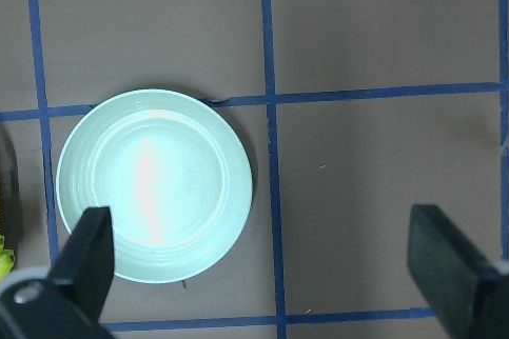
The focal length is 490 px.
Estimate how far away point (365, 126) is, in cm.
51.0
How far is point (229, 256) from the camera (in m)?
0.522
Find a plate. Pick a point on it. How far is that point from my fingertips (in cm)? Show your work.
Where the fingertips would meet: at (259, 217), depth ≈ 15.9 cm
Plate: at (154, 156), depth ≈ 51.1 cm
Forward = object depth − fingertip depth = 51.1 − 15.9 = 35.2 cm
Right of the fingertips ≈ -8.4 cm
Down from the fingertips ≈ 2.2 cm
Straight-line distance = √(forward² + right² + down²) = √(35.2² + (-8.4)² + 2.2²) = 36.3 cm
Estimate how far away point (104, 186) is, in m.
0.513
